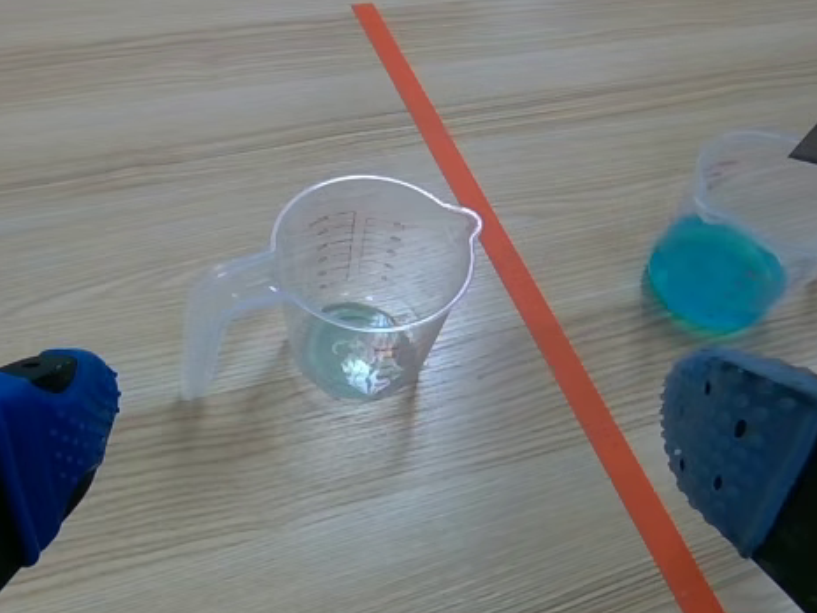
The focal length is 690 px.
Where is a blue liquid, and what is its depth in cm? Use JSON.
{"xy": [714, 276], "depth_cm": 38.5}
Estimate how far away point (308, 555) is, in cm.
32.9
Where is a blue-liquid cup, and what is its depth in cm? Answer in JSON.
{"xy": [773, 215], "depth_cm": 41.7}
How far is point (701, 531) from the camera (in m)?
0.350
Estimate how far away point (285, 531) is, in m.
0.334
